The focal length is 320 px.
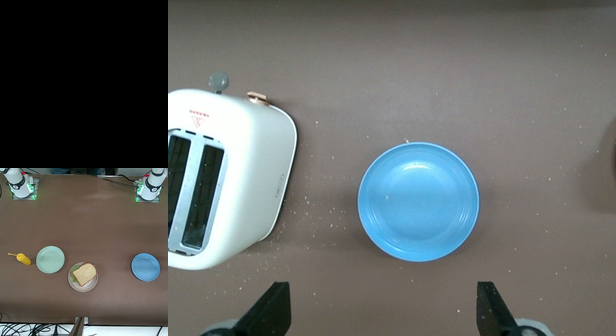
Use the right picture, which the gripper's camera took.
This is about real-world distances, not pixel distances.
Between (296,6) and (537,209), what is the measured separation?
530mm

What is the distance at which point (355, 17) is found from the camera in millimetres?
524

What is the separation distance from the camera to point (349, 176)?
54.5 cm

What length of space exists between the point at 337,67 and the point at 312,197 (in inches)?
8.80

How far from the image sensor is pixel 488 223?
0.54 meters

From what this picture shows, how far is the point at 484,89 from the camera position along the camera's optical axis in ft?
1.72

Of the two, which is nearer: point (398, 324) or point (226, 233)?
point (226, 233)

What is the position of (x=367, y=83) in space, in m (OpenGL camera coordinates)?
(-0.041, 0.142, -0.531)

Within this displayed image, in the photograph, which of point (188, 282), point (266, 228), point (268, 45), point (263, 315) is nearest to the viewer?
point (263, 315)

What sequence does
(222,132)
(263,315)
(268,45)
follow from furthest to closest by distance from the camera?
(268,45) → (222,132) → (263,315)

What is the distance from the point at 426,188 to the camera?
0.53m

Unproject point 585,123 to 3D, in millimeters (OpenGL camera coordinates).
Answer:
(329, 75, -522)

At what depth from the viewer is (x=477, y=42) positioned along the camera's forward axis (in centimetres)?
51.9

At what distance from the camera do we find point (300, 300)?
1.858 feet

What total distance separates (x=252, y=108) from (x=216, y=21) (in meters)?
0.22

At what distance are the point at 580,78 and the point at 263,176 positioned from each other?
0.52 metres

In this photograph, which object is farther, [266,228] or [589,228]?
[589,228]

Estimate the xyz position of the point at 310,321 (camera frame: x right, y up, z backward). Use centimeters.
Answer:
(-14.5, -27.5, -56.9)

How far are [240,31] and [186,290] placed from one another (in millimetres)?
460

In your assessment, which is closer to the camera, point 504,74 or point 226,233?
point 226,233

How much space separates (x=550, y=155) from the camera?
52.9 centimetres

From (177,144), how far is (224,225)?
11.4 cm

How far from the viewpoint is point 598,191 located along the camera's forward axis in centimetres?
53.0
